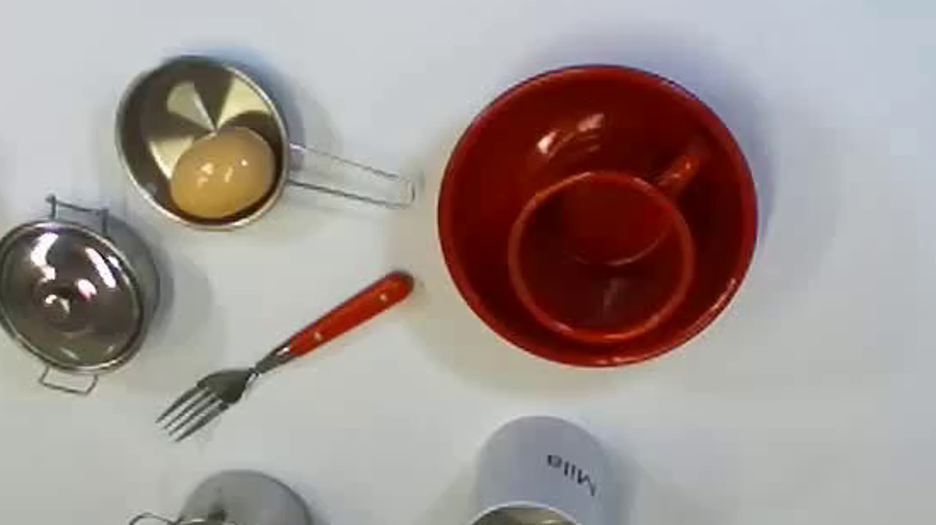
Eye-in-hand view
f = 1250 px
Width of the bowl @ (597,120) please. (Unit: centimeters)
That'd be about 16.4 cm.

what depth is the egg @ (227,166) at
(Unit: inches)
Close to 26.9 in.

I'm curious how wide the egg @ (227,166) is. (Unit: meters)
It measures about 0.044 m.

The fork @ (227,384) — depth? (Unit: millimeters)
Roughly 793 mm.

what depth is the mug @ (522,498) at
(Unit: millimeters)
Maybe 689 mm.

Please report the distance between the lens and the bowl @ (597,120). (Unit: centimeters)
Somewhere near 65.0 cm.

